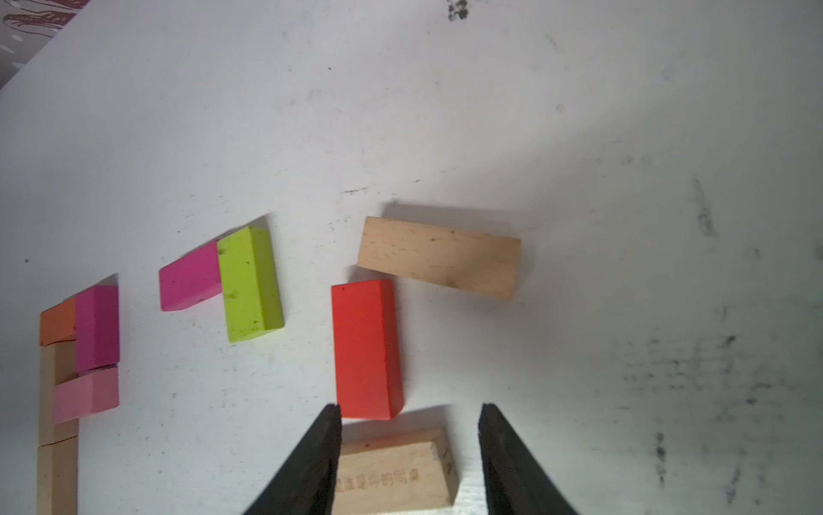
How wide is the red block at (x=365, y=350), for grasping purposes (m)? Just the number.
0.032
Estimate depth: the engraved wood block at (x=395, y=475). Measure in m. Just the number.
0.127
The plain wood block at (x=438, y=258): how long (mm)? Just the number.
75
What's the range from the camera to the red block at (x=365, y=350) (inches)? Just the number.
5.5
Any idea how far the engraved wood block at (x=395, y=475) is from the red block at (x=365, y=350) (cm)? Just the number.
5.1
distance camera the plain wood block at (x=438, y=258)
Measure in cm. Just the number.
13.0
